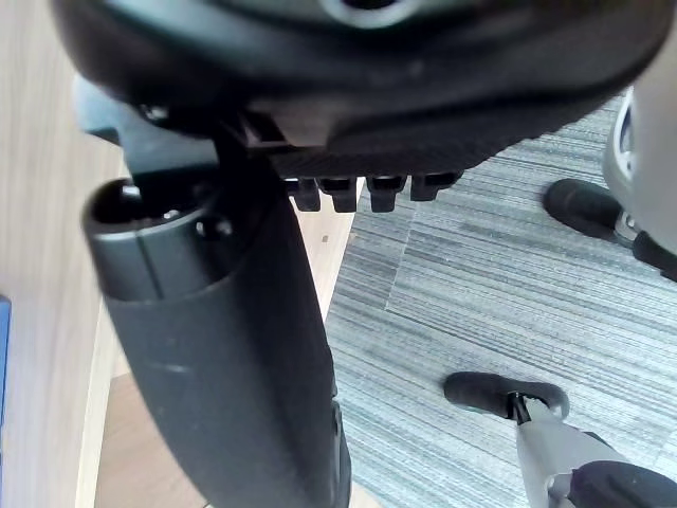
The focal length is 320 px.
Along the camera's viewing axis, the point at column 453, row 162 is 0.07 metres out.
The camera is separated from the point at column 546, row 347 by 0.53 metres.
Measured in 3D, the distance from the point at column 397, row 257 to the point at column 546, row 347 is 0.29 metres.
Measured point to point, the point at column 87, row 338 and the point at column 453, row 162 are 0.29 metres apart.
